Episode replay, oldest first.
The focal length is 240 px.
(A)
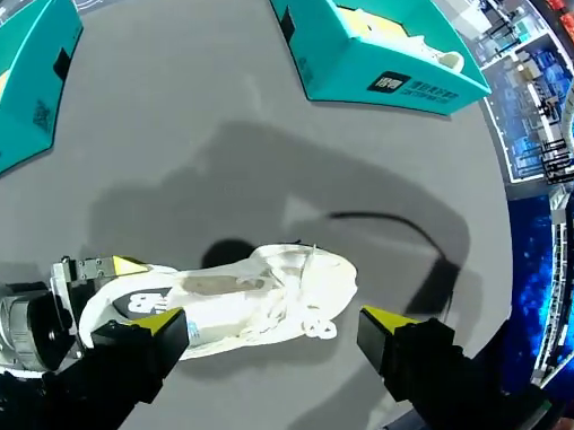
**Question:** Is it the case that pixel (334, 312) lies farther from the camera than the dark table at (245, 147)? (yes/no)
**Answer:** no

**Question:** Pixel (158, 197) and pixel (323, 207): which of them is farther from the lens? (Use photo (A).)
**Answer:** It would be pixel (323, 207).

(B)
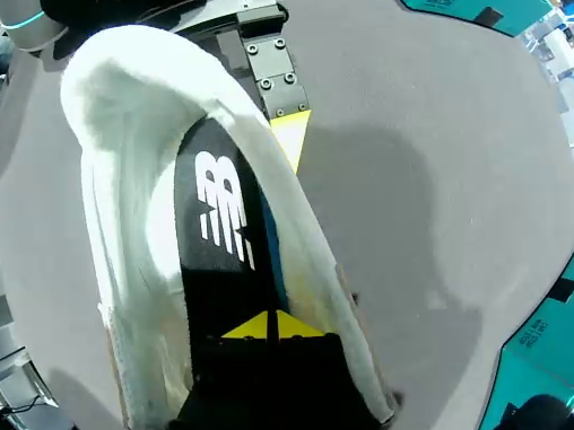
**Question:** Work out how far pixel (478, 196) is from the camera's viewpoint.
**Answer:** It's 6.4 inches away.

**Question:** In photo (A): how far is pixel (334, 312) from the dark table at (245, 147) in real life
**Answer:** Looks like 8.9 inches.

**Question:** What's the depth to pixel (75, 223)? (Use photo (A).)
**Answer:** 8.7 inches from the camera.

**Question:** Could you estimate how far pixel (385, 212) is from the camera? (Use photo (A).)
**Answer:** Close to 13.5 inches.

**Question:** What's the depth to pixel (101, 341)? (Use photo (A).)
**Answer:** Approximately 2.1 inches.

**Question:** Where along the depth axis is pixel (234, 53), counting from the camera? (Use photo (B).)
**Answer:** I'd say 6.1 inches.

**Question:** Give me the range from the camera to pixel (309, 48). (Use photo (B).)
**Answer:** Roughly 6.2 inches.

